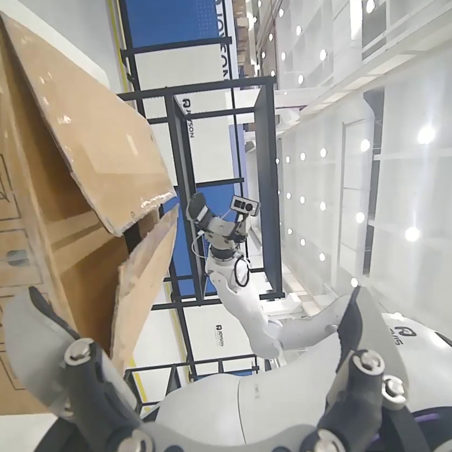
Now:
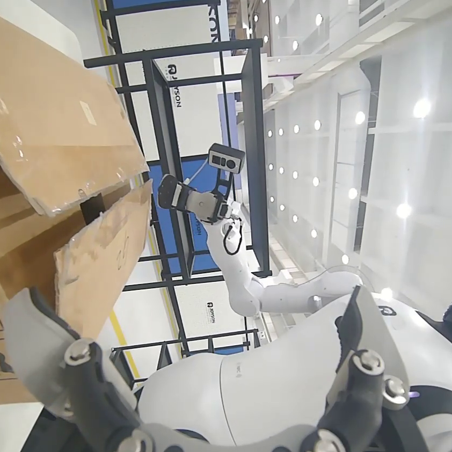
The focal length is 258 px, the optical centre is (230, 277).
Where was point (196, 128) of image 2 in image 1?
[210, 157]
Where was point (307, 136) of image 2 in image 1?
[314, 163]
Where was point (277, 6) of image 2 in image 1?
[283, 44]
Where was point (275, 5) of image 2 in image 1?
[281, 42]
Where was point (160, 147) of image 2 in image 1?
[179, 174]
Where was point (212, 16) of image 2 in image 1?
[223, 54]
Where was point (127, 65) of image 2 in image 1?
[147, 99]
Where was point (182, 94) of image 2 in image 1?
[196, 126]
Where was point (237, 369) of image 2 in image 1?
[255, 390]
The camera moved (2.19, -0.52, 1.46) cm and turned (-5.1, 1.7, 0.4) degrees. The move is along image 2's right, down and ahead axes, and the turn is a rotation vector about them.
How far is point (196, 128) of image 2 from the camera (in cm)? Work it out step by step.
Match in image 1: (210, 157)
Lens distortion: small
Corrected for the turn = (210, 157) rotated by (5.1, -1.7, -0.4) degrees = (200, 128)
Shift in x = 200 − 196 = 4 px, too small to triangulate
Depth ≈ 273.3 cm
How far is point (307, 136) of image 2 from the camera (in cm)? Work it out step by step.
Match in image 1: (314, 163)
Lens distortion: small
Corrected for the turn = (314, 163) rotated by (5.1, -1.7, -0.4) degrees = (308, 135)
Shift in x = 308 − 307 = 1 px, too small to triangulate
Depth ≈ 623.7 cm
